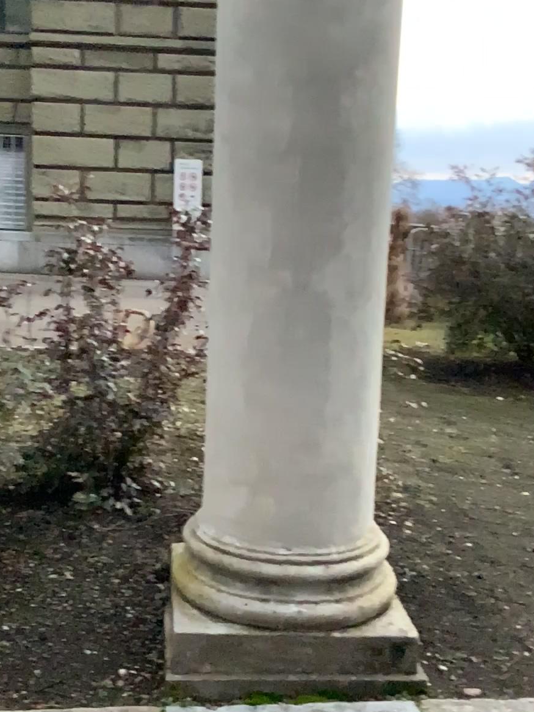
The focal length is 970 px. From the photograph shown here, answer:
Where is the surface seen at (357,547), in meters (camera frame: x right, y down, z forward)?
(0.27, 0.58, 2.93)

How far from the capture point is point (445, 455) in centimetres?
489

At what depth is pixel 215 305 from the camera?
276cm

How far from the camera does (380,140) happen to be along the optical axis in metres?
2.76

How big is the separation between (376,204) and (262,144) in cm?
37

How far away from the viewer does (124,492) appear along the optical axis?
394cm

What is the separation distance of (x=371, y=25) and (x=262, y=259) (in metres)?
0.70

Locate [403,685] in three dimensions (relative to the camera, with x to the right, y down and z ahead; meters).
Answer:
(0.39, 0.95, 2.81)

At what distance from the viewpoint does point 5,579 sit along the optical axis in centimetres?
328

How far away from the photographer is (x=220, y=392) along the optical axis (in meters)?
2.81

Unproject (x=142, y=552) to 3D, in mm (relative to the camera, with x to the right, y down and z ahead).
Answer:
(-458, 723, 3549)

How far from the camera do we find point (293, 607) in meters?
2.78

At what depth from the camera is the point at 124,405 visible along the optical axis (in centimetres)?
396

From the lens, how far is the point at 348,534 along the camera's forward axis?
2.89m
